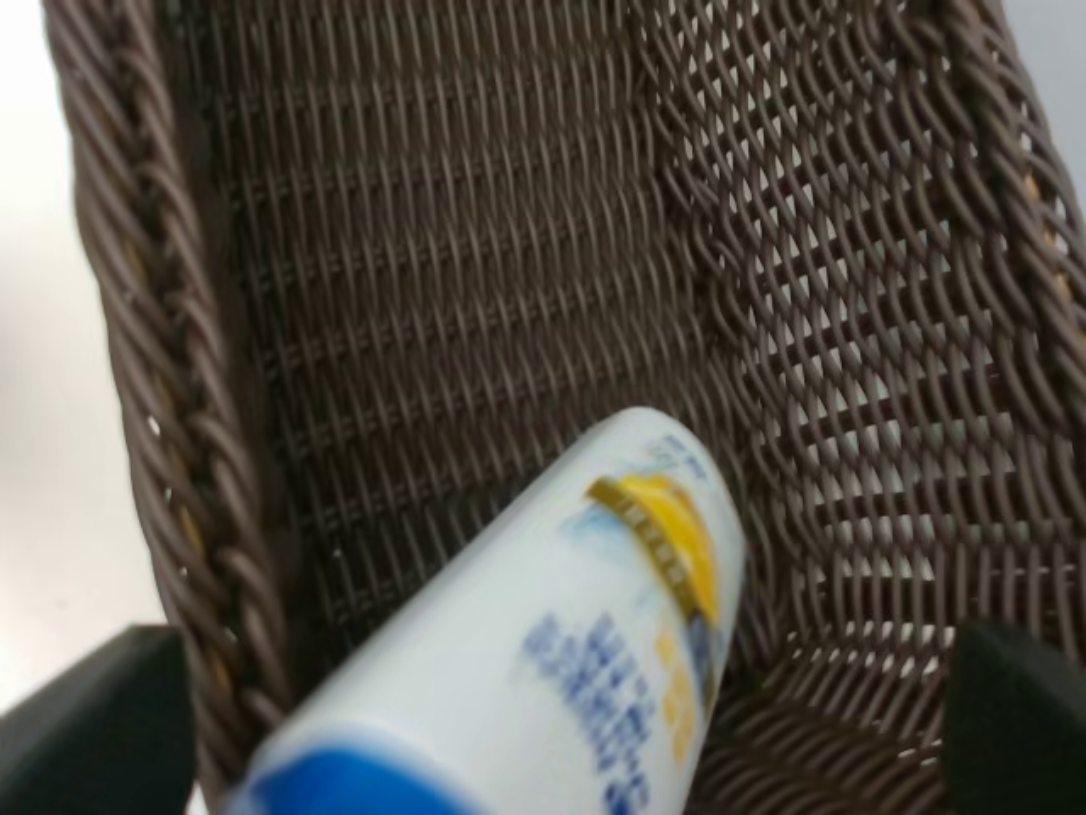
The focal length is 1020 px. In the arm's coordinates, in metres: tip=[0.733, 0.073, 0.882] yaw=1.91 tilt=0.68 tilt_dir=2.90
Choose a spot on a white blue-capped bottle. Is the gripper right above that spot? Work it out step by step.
White blue-capped bottle: at (569, 613)
Spot straight below the gripper: (466, 656)
Offset right in the picture ≈ 0.022 m
Offset up in the picture ≈ 0.006 m
Picture right, in the arm's axes = (cos(yaw), sin(yaw)) = (cos(1.91), sin(1.91)) = (-0.333, 0.943)
Picture up, in the arm's axes = (-sin(yaw), cos(yaw)) = (-0.943, -0.333)
Move = offset right * picture right + offset up * picture up = 0.022 * (-0.333, 0.943) + 0.006 * (-0.943, -0.333) = (-0.013, 0.019) m
Target = tip + move = (0.733, 0.073) + (-0.013, 0.019) = (0.720, 0.092) m
Length of the move = sqrt((-0.013)^2 + 0.019^2) = 0.023 m
Lined up (within 0.02 m)? 0.023 >= 0.02, so no
